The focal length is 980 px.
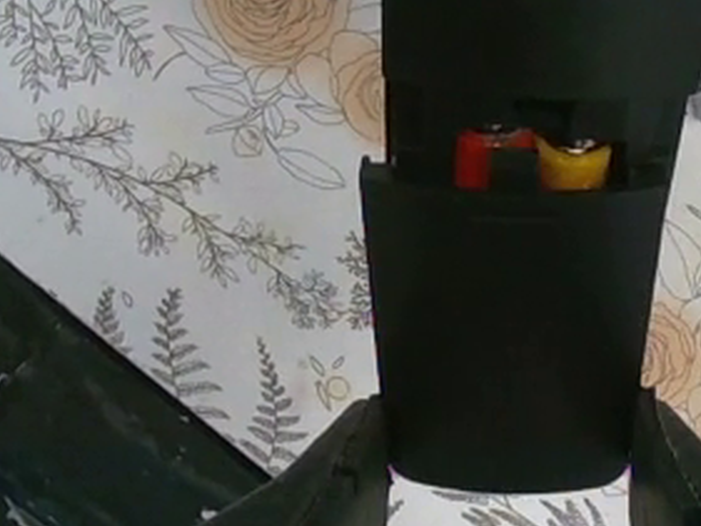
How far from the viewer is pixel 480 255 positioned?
127 millimetres

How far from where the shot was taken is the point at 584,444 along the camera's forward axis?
0.14m

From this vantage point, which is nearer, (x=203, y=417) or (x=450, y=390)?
(x=450, y=390)

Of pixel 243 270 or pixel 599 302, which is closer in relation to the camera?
pixel 599 302

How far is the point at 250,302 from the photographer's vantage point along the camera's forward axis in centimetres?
30.2

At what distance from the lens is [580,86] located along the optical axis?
4.30 inches

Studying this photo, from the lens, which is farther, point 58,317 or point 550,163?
point 58,317

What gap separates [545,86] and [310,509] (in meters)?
0.05

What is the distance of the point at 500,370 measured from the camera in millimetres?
136

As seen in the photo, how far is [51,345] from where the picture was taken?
12.57 inches

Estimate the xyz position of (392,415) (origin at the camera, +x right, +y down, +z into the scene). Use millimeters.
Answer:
(6, 22, 145)

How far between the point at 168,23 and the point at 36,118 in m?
0.05

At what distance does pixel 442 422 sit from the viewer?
0.14 meters

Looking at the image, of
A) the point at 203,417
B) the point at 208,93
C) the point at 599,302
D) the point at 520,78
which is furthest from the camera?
the point at 203,417

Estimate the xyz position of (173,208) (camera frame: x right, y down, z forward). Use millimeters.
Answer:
(-50, -16, 297)

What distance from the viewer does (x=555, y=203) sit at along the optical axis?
0.403 feet

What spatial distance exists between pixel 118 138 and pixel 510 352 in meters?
0.19

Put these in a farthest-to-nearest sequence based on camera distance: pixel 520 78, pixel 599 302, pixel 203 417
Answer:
pixel 203 417
pixel 599 302
pixel 520 78

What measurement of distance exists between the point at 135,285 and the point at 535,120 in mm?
207

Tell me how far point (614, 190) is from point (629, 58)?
0.067 feet

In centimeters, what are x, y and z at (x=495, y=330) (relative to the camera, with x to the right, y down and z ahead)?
(2.0, 0.9, 13.3)

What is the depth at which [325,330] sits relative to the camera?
300 mm

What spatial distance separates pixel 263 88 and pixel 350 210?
0.04 metres
